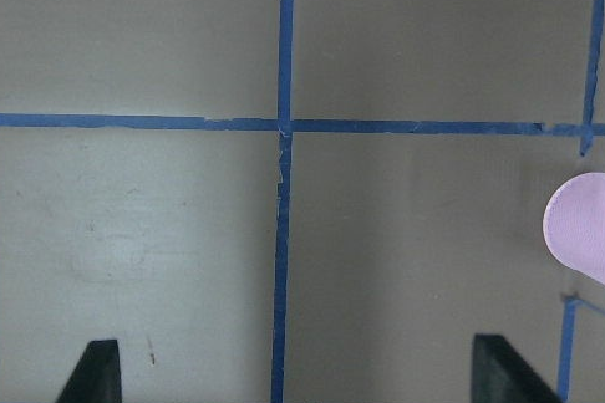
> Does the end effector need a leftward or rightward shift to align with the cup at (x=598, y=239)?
right
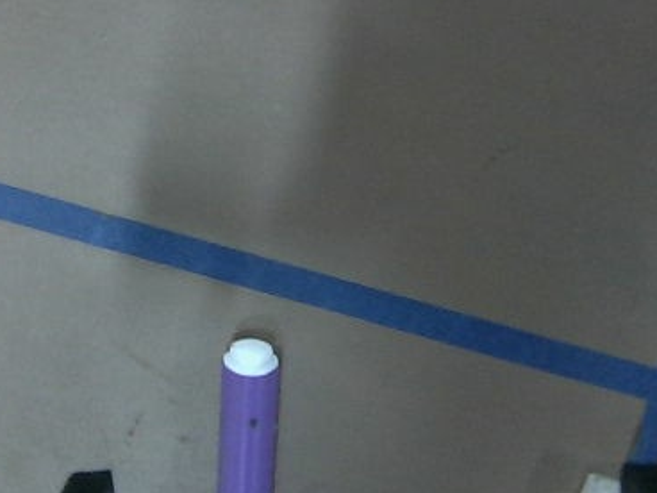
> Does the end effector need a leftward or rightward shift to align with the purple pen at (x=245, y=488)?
left
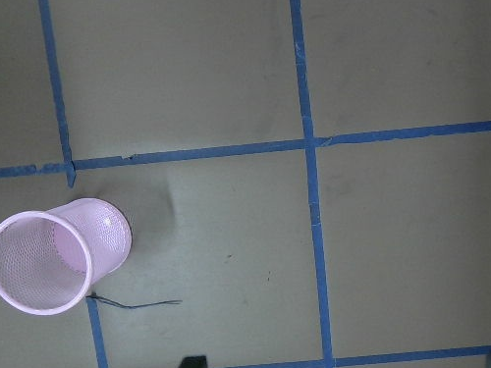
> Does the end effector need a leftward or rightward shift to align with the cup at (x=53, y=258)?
left
